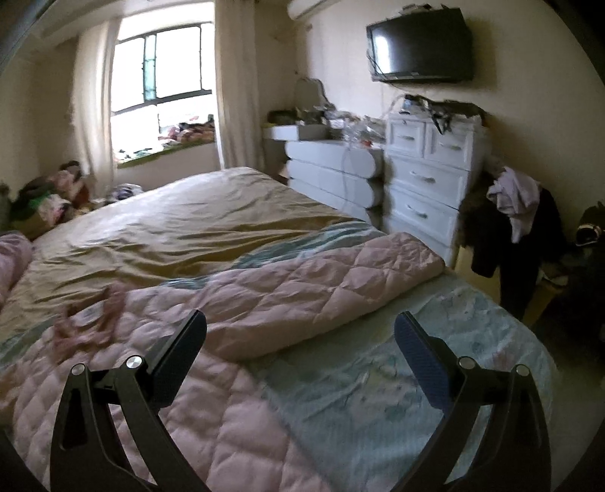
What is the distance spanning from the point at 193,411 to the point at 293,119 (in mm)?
2675

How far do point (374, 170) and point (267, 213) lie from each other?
79.0cm

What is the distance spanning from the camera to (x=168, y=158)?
2.13 meters

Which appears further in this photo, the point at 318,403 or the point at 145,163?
the point at 145,163

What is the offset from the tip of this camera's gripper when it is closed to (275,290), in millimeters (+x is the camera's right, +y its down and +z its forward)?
(-40, 28, 221)

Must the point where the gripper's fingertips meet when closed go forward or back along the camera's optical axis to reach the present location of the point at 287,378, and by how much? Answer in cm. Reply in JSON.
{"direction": "forward", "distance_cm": 12.6}

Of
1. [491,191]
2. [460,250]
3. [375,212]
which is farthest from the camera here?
[375,212]

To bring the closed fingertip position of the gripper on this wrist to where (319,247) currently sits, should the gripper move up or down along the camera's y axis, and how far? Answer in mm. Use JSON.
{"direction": "up", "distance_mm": 39}

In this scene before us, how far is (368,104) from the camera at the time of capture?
1500 millimetres

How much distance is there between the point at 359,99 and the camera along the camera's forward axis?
1556 mm

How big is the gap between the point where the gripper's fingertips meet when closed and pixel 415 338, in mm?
65

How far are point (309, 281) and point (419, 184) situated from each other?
964 millimetres

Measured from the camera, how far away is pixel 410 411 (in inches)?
7.74

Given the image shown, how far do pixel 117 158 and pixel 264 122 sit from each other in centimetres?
179.6

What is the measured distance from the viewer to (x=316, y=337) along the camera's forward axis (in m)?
0.31

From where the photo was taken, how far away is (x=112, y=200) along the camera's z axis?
1640 mm

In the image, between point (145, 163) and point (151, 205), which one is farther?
point (145, 163)

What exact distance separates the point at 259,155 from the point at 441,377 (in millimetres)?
2773

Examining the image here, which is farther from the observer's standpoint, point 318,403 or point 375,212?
point 375,212

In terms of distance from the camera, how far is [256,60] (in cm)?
200.8

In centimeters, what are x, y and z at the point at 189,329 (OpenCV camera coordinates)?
(-5.1, 3.7, 9.2)

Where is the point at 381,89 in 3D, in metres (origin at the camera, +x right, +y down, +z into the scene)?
(0.594, -1.173, 1.334)

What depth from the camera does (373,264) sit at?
16.01 inches

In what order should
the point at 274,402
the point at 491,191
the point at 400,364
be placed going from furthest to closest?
the point at 491,191 → the point at 400,364 → the point at 274,402

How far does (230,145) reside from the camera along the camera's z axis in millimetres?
2276

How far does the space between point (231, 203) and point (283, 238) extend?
14.97 inches

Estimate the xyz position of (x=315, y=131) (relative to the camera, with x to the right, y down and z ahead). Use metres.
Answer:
(0.133, -1.027, 1.845)
